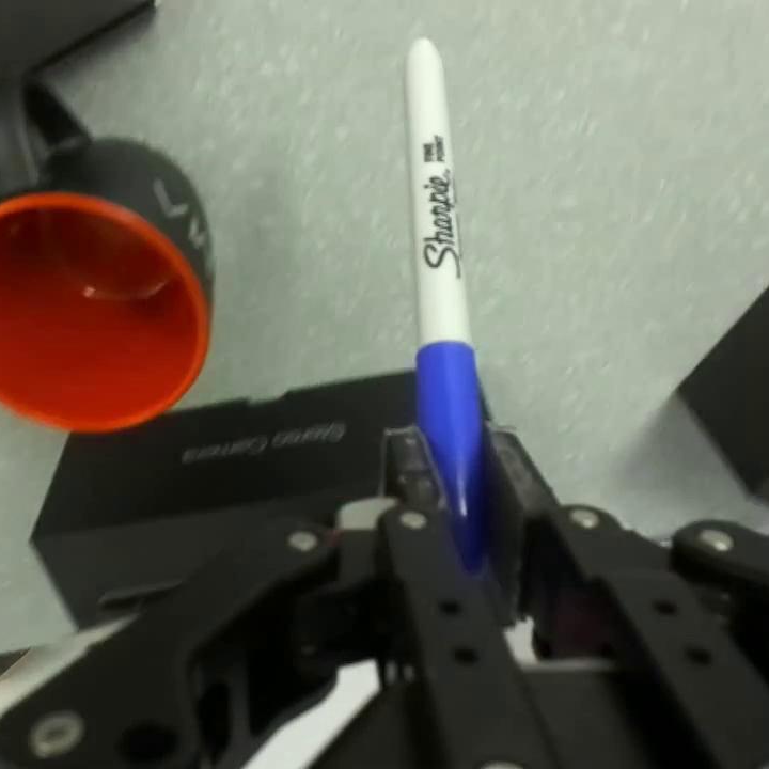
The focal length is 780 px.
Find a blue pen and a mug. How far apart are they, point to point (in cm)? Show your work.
Blue pen: at (445, 359), depth: about 16.8 cm
Mug: at (75, 273), depth: about 31.8 cm
Difference in the image plane: about 13.0 cm
Depth difference = 31.8 - 16.8 = 15.0 cm
Straight-line distance = sqrt(difference in the image plane^2 + depth difference^2) = sqrt(13.0^2 + 15.0^2) = 19.8 cm
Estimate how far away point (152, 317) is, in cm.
31.8
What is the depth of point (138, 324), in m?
0.318
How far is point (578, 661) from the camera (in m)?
0.097
